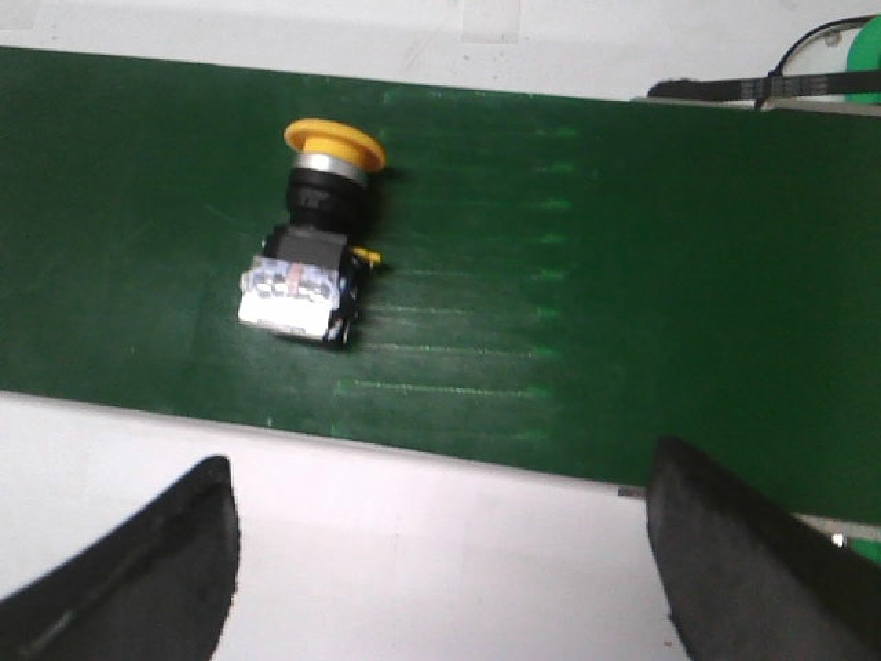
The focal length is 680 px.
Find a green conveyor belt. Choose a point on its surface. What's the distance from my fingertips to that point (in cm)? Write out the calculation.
Where the fingertips would meet: pixel (453, 500), depth ≈ 11.7 cm
Green conveyor belt: pixel (616, 276), depth ≈ 25.9 cm
Forward = object depth - fingertip depth = 25.9 - 11.7 = 14.2 cm
Right of the fingertips ≈ 6.6 cm
Down from the fingertips ≈ -4.7 cm
Total distance = √(forward² + right² + down²) = √(14.2² + 6.6² + (-4.7)²) = 16.3 cm
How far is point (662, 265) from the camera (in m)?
0.259
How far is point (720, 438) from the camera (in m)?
0.243
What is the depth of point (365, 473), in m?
0.320
